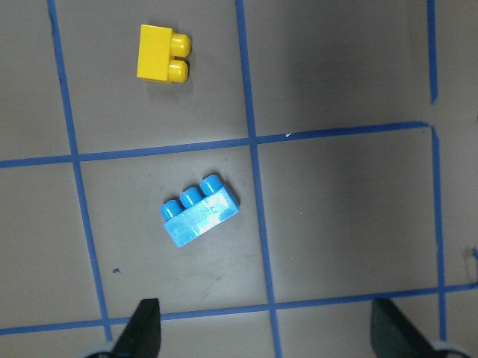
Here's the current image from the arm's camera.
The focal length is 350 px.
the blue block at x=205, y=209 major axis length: 9.5 cm.
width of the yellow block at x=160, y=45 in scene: 5.6 cm.
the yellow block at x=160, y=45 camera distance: 41.8 cm.
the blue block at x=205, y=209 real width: 5.9 cm.
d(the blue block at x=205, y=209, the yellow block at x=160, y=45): 20.9 cm.
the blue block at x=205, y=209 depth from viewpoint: 44.4 cm.
